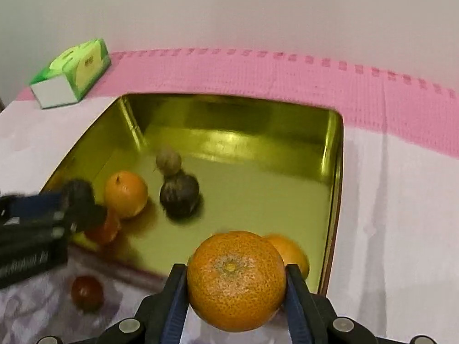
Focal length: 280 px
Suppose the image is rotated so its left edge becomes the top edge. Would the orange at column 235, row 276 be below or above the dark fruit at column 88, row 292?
Below.
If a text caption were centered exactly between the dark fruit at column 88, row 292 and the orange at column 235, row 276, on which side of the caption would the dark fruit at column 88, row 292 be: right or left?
Left.
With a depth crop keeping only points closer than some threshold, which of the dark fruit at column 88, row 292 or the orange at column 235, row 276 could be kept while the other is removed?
The orange.
